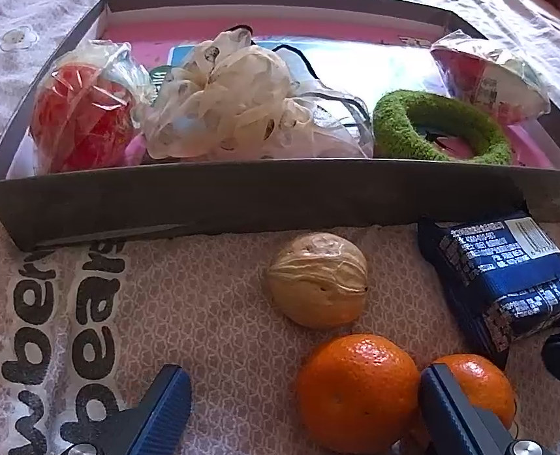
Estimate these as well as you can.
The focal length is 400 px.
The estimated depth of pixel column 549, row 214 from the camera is 184 mm.
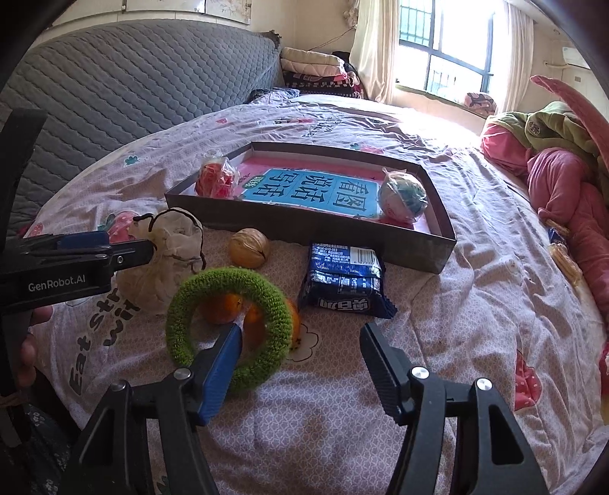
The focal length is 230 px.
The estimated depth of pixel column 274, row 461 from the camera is 90 mm.
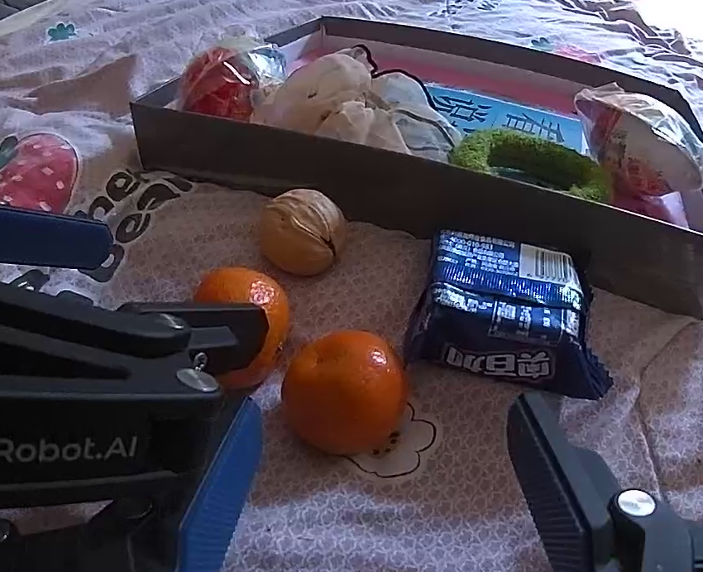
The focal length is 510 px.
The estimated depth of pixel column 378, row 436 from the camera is 142 mm.
